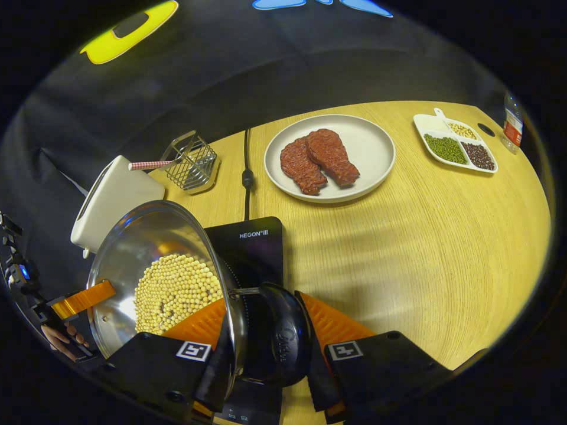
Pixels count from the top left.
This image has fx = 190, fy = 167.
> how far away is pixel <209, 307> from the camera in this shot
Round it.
Around 10 cm.
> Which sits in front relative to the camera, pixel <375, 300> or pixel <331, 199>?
Pixel <375, 300>.
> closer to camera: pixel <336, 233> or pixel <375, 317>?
Pixel <375, 317>.
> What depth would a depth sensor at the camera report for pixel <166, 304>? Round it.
Around 16 cm.
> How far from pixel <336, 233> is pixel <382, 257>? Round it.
Around 7 cm.
